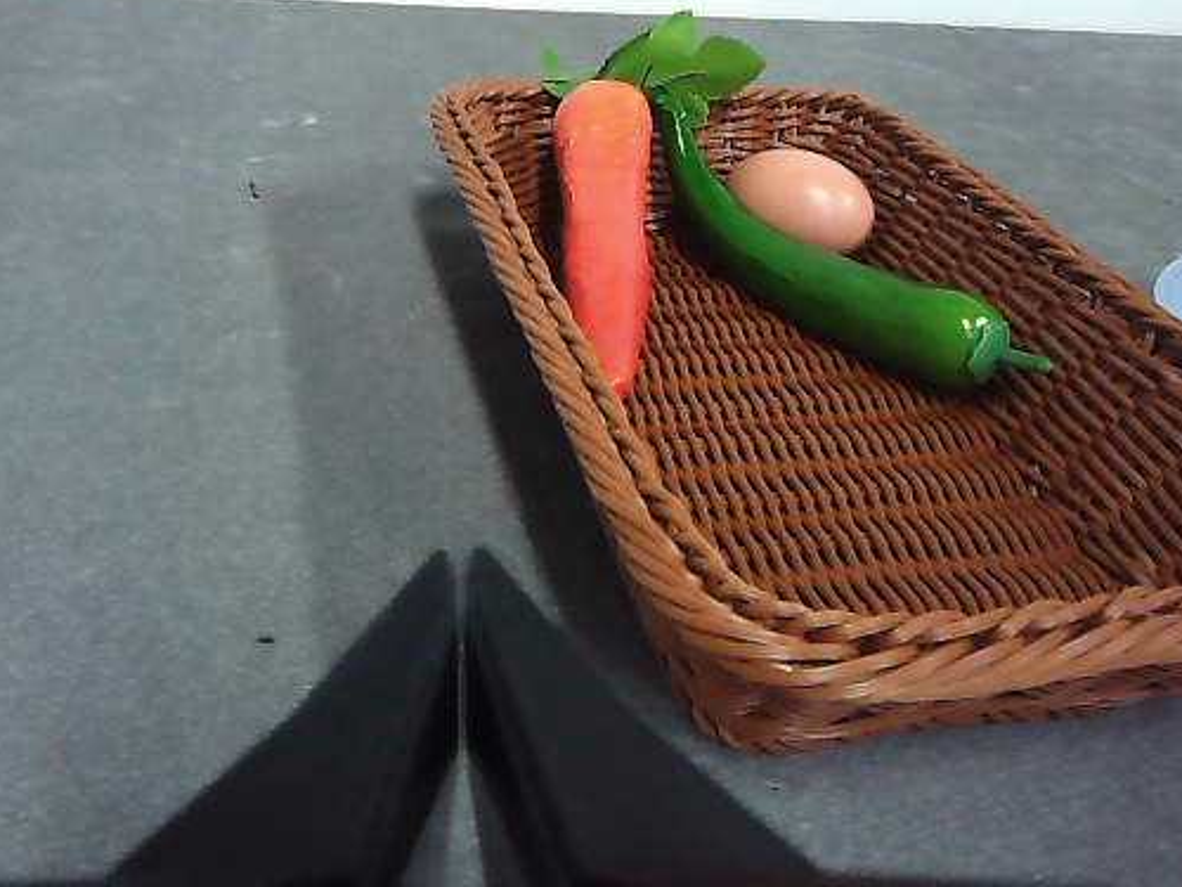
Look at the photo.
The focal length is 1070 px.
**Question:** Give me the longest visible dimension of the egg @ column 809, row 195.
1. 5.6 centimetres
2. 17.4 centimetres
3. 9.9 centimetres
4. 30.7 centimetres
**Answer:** 1. 5.6 centimetres

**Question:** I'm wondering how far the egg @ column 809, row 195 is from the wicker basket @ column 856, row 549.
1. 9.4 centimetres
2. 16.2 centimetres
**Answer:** 2. 16.2 centimetres

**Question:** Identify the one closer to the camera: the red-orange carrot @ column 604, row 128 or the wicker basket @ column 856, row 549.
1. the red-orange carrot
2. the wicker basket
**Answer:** 2. the wicker basket

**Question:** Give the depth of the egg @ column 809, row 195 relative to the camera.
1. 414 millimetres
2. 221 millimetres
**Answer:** 1. 414 millimetres

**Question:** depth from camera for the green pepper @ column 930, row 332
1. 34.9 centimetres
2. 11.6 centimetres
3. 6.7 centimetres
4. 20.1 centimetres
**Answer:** 1. 34.9 centimetres

